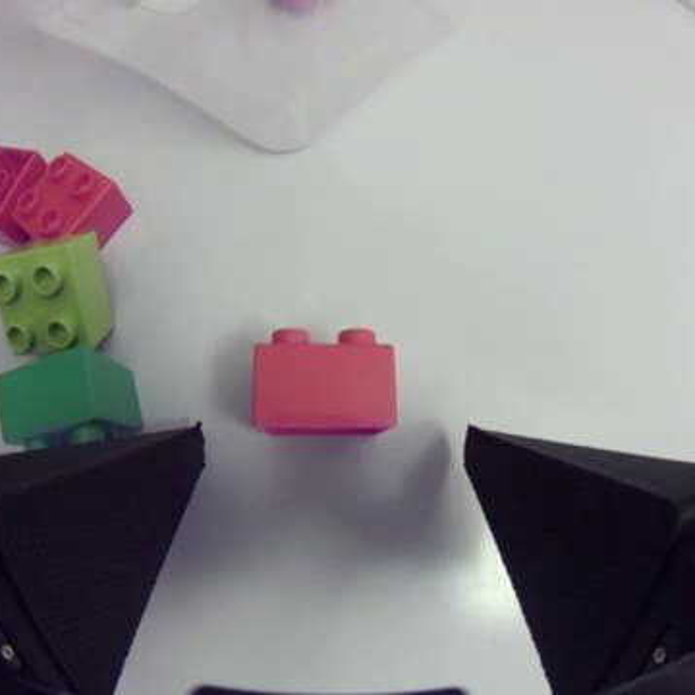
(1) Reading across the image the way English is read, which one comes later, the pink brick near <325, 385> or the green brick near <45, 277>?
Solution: The pink brick
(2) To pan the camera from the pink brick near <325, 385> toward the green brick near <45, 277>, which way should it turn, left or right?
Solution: Left
